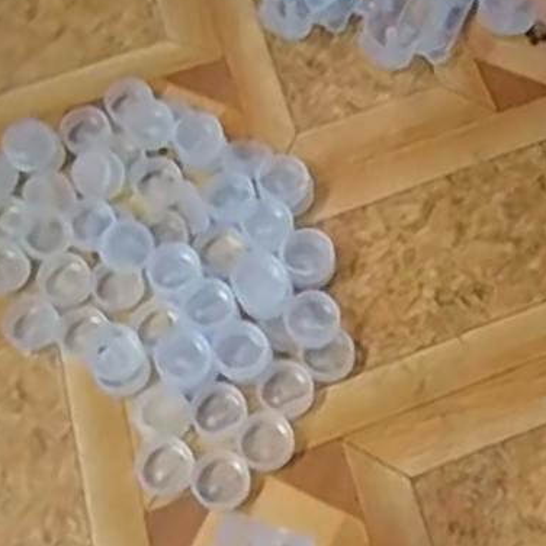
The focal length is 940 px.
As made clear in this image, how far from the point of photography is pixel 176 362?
1.131 feet

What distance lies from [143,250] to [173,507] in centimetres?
9.8

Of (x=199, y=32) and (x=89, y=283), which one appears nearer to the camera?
(x=89, y=283)

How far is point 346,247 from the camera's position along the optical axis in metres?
0.37

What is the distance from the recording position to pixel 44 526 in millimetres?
330

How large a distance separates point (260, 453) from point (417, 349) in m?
0.07

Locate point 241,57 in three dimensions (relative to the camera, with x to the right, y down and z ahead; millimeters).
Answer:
(-13, -95, 422)

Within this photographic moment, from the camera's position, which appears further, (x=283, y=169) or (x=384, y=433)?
(x=283, y=169)

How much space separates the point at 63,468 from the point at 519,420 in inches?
6.46

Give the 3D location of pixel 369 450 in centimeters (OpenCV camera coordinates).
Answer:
(3.4, 6.3, 33.0)

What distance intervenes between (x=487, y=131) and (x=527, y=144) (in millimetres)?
18

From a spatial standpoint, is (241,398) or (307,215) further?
(307,215)

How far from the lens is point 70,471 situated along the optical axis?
1.110ft

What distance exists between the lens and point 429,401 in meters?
0.34

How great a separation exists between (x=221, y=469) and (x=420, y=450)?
71 millimetres

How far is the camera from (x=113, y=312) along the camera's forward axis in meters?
0.37

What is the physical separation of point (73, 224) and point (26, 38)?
0.355ft

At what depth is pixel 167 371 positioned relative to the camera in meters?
0.34

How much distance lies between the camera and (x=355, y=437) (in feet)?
1.09

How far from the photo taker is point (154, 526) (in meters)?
0.33

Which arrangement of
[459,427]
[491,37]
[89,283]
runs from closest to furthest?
1. [459,427]
2. [89,283]
3. [491,37]

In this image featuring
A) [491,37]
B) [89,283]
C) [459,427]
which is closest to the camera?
[459,427]

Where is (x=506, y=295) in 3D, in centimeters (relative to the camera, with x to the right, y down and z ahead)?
(8.9, 0.9, 35.4)
